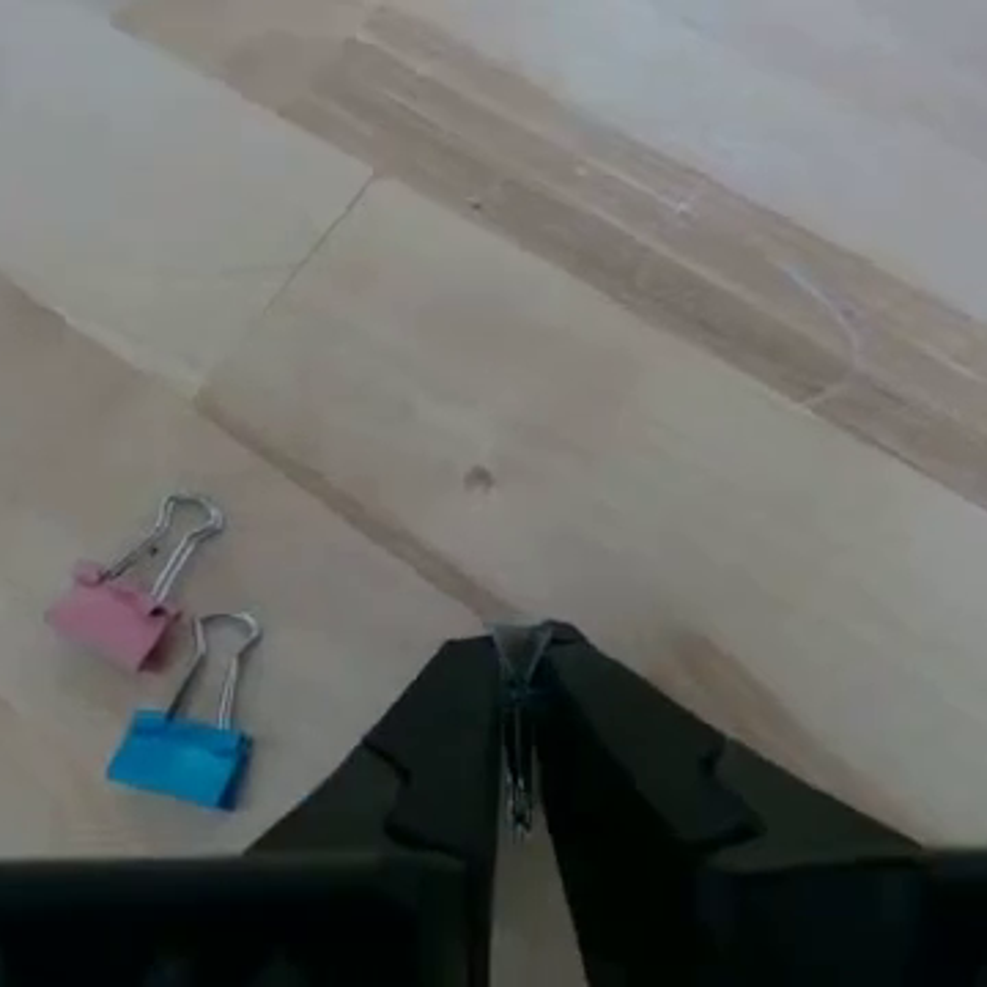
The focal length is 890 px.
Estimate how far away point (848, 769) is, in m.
0.10
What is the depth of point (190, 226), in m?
0.13
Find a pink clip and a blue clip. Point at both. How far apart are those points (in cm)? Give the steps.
Pink clip: pixel (116, 615), depth ≈ 11.7 cm
Blue clip: pixel (182, 758), depth ≈ 10.7 cm
Offset across the image ≈ 2.0 cm
Depth offset = 11.7 - 10.7 = 1.0 cm
Total distance = sqrt(offset across the image^2 + depth offset^2) = sqrt(2.0^2 + 1.0^2) = 2.2 cm
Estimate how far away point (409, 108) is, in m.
0.13
